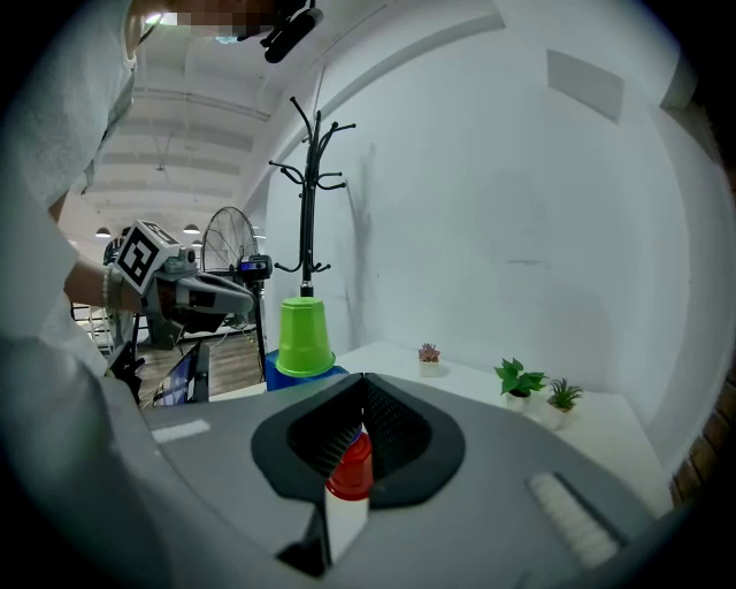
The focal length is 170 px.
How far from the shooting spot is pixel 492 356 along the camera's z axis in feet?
1.297

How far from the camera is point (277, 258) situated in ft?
4.616

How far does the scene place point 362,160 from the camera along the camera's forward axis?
0.688 meters

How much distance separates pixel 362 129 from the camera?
2.217ft

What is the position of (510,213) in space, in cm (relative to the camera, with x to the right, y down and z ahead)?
(37.1, -19.5, 35.4)

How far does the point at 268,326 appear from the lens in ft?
5.528

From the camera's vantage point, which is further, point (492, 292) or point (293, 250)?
point (293, 250)

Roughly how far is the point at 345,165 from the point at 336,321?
79.0 cm

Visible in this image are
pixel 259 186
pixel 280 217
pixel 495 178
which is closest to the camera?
pixel 495 178

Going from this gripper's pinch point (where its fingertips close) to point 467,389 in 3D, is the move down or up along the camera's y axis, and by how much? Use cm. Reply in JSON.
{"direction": "down", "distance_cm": 17.9}

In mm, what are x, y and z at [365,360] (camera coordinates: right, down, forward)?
(-3, 216, 505)

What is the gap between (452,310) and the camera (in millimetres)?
478

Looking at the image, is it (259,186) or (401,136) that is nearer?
(401,136)

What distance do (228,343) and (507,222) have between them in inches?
123.73

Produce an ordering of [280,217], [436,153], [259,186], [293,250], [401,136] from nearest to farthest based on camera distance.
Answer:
[436,153] < [401,136] < [293,250] < [280,217] < [259,186]

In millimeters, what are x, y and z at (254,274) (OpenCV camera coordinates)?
(-689, -91, 973)

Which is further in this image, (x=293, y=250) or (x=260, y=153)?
(x=260, y=153)

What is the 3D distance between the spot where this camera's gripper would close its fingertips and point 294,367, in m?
0.094

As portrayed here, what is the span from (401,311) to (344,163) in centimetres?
76.9

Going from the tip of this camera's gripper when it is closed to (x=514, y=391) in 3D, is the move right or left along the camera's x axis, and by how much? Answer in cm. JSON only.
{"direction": "right", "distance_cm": 29.0}

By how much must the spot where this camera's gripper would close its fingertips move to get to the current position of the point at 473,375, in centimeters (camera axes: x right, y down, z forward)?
(28.8, 17.4, 28.2)

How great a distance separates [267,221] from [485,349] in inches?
80.15

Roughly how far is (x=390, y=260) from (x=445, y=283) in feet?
0.711

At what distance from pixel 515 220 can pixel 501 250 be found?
8.7cm

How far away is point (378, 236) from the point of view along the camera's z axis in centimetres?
65.4

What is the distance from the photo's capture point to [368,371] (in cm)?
44.6

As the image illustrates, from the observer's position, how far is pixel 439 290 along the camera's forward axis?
1.650 feet
